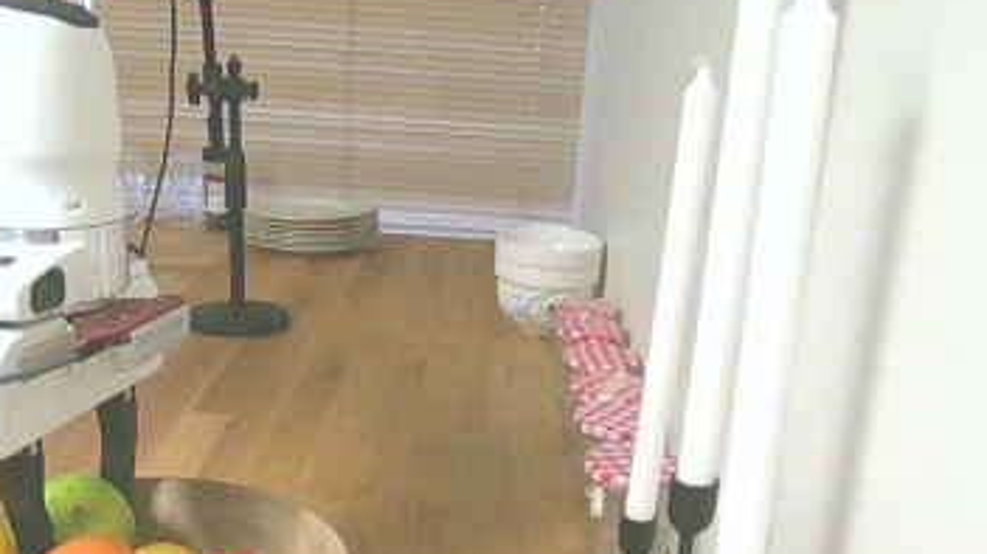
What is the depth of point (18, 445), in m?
0.65
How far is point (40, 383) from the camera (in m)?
0.65
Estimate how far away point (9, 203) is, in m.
0.63
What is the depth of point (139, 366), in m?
0.75
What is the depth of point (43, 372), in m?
0.65
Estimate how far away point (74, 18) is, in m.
0.62
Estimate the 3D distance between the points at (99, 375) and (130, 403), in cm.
5.7
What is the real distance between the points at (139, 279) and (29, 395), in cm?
13.3
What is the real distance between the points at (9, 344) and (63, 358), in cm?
6.3
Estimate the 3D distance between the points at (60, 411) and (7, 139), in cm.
16.6
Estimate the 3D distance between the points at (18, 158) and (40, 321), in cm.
9.3
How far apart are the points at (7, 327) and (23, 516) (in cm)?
13.3
